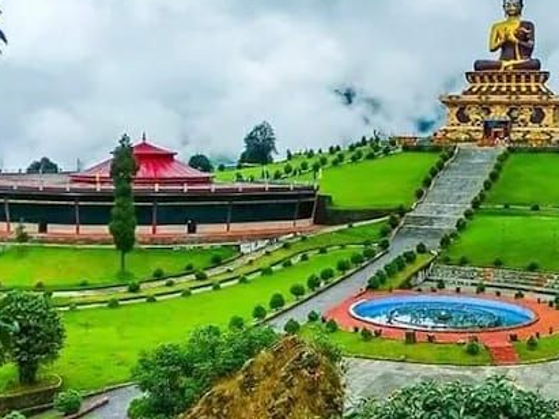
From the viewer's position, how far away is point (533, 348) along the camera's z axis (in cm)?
2751

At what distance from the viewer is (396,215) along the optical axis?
55014mm

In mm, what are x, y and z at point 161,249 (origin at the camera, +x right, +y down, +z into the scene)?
(-6614, 2256, 49565)

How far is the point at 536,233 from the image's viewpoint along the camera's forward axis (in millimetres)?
46670

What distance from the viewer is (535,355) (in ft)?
89.0

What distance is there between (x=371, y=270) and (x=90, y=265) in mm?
15207

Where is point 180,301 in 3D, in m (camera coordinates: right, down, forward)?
(-4.20, 3.93, 37.54)

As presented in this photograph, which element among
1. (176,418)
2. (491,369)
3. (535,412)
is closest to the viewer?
(535,412)

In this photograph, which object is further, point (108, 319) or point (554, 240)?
point (554, 240)

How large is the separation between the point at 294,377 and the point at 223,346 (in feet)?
19.9

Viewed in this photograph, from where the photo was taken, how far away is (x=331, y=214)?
56.8 m

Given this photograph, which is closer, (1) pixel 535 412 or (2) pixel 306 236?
(1) pixel 535 412

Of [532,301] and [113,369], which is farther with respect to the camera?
[532,301]

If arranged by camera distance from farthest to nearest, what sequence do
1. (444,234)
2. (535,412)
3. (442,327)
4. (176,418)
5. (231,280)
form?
(444,234) → (231,280) → (442,327) → (176,418) → (535,412)

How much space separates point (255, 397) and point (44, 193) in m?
43.5

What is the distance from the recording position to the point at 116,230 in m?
43.2

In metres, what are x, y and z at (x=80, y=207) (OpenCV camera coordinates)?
(-11.80, -0.15, 53.07)

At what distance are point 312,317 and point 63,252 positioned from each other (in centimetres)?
2272

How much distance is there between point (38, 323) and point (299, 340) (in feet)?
46.4

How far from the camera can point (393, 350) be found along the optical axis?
27.9m

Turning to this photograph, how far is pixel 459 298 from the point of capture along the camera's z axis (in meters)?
36.5

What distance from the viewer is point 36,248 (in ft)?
165

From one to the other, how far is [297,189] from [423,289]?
18.0 m
